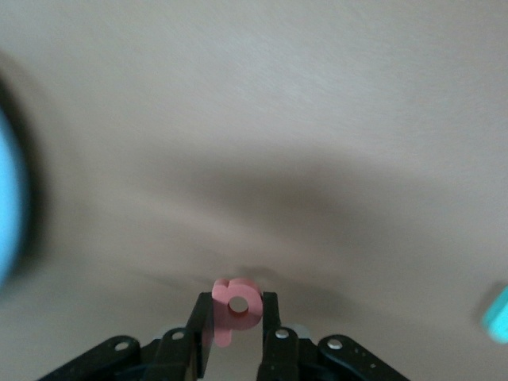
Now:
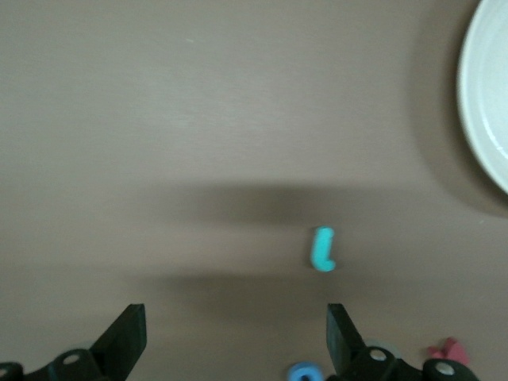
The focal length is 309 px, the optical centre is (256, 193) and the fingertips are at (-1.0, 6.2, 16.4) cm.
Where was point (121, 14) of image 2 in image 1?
out of view
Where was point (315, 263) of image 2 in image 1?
[494, 330]
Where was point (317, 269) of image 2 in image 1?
[491, 337]
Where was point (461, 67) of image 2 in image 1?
out of view
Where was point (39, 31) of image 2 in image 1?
out of view
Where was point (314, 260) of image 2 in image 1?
[494, 326]
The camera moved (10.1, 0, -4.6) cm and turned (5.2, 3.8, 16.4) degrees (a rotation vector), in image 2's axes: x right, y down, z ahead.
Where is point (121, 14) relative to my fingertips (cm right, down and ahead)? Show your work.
In image 1: out of view, so can't triangulate
Depth by eye ≈ 20.8 cm
Right of the camera ≈ -9.2 cm
Down from the camera ≈ -12.2 cm
Offset = (right, down, depth) - fingertips = (-9.2, -12.2, 20.8) - (-1.0, 6.2, 16.4) = (-8.2, -18.4, 4.4) cm
Would closing now pinch that exact spot? no
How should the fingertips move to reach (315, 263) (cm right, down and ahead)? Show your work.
In image 1: (494, 330)
Lens distortion: small
With the camera's turn undone = (494, 330) rotated by (-5.2, -3.8, -16.4) degrees = (502, 286)
Shift in x = 502 - 315 = 187 px
Pixels from centre = 502 - 256 = 246 px
Depth = (focal length · move right - pixels from centre · move ahead) / shift = (309 · 10.1 - 246 · (-4.6)) / 187 = (3120.9 - (-1131.6)) / 187 = 4252.5 / 187 = 22.7 cm
Right of the camera = (x - centre x) · depth / focal length = (315 - 256) · 22.7 / 309 = 4.3 cm
Down from the camera = (y - centre y) · depth / focal length = (263 - 193) · 22.7 / 309 = 5.1 cm
Offset = (right, down, depth) - fingertips = (4.3, 5.1, 22.7) - (-1.0, 6.2, 16.4) = (5.3, -1.1, 6.3) cm
Would closing now pinch that exact spot? no
